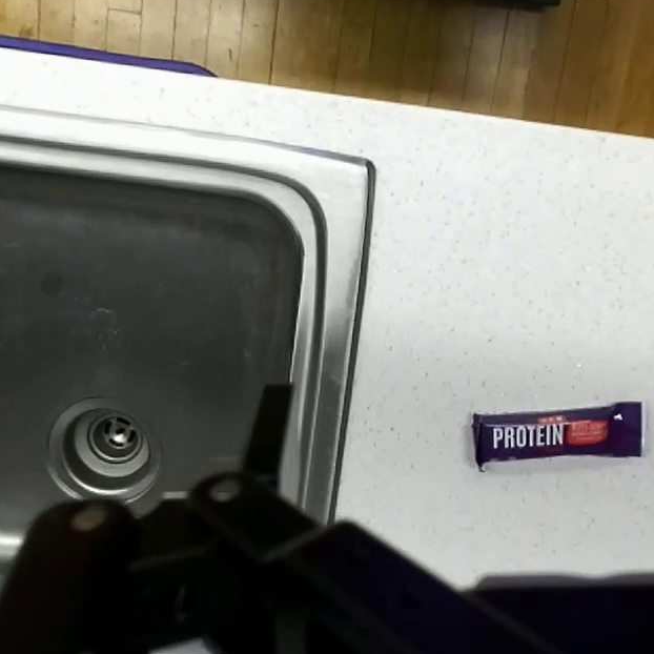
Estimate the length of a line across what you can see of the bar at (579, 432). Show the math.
Actual span ≈ 14.1 cm
Opposite edges: (472, 441), (643, 428)
Span in pixels = sqrt((643 - 472)^2 + (441 - 428)^2) = 171 px
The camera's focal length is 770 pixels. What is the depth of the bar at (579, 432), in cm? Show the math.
Distance from the camera = focal length * actual span / span in pixels = 770 * 14.1 / 171 = 63.5 cm
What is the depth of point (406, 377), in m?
0.621
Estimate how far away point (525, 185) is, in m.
0.586
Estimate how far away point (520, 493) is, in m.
0.650
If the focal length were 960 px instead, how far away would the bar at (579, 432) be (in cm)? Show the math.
Distance from the camera = focal length * actual span / span in pixels = 960 * 14.1 / 171 = 79.2 cm
